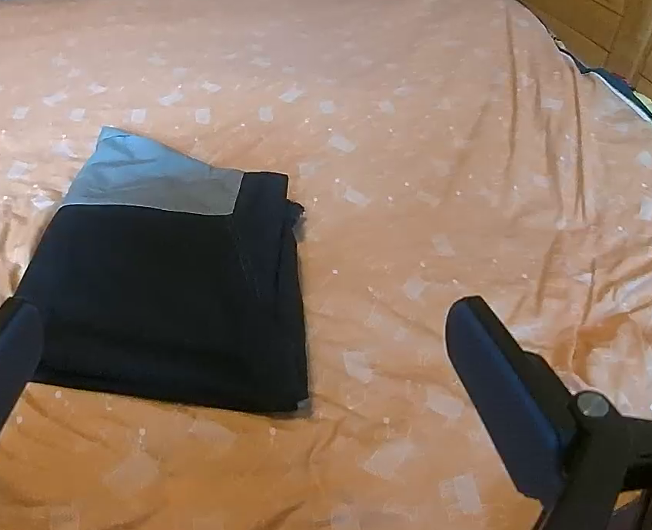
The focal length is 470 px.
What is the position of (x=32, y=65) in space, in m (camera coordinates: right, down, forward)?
(-0.559, -0.371, 0.726)

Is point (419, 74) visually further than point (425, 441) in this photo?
Yes

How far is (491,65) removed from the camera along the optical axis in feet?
2.651

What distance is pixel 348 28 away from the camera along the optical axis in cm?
101.7

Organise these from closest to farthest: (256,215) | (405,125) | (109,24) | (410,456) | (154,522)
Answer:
(154,522)
(410,456)
(256,215)
(405,125)
(109,24)

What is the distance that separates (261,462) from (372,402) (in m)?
0.107

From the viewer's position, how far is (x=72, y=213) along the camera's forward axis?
17.83 inches

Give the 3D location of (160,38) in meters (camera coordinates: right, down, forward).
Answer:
(-0.343, -0.475, 0.876)

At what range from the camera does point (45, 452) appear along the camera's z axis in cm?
29.3

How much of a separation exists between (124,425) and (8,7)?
4.135 ft

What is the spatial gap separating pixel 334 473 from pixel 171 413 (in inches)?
5.28

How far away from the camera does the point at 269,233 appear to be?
0.481 metres

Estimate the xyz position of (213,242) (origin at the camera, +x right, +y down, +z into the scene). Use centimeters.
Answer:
(-11.1, -2.1, 46.1)

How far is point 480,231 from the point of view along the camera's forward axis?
0.573 m

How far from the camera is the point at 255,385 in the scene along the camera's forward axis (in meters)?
0.366

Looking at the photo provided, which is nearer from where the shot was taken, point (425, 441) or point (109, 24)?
point (425, 441)

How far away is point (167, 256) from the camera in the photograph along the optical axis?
438mm

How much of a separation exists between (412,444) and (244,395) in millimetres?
143

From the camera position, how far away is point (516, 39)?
32.67 inches

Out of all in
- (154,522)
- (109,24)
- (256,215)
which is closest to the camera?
(154,522)

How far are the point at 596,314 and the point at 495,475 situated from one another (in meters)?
0.230

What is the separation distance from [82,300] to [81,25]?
0.860 metres

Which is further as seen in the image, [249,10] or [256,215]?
[249,10]
